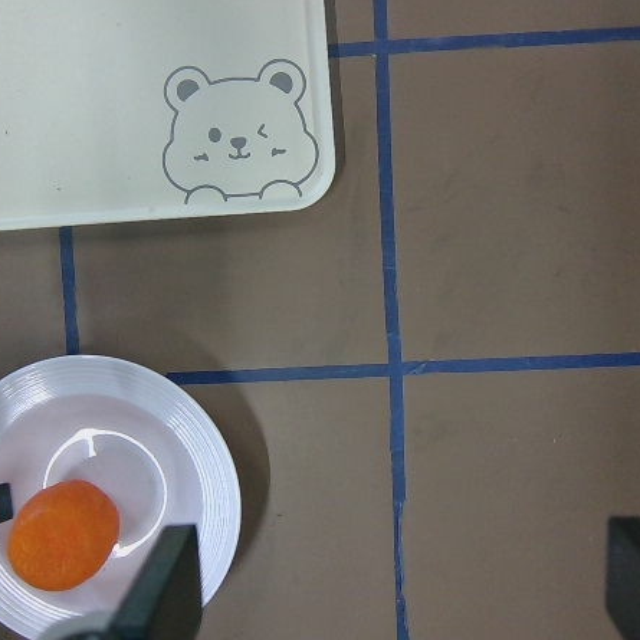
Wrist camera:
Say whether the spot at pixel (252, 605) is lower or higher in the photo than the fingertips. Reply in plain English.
The spot at pixel (252, 605) is lower in the photo.

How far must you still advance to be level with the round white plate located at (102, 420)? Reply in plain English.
Measured along the approach axis, the fingertips are short of the round white plate by 0.335 m.

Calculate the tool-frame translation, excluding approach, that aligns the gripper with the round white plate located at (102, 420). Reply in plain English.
The sideways and vertical offset from the gripper's axis to the round white plate located at (102, 420) is 0.198 m left and 0.074 m down.

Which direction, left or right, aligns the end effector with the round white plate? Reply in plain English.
The round white plate is positioned to the gripper's left.

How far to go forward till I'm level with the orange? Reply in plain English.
The approach depth from the fingertips to the orange is about 0.281 m.

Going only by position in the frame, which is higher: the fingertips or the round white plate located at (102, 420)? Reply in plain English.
In the frame, the round white plate located at (102, 420) appears higher than the fingertips.

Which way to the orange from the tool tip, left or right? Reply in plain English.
Aligning the TCP with the orange requires a shift to the left.

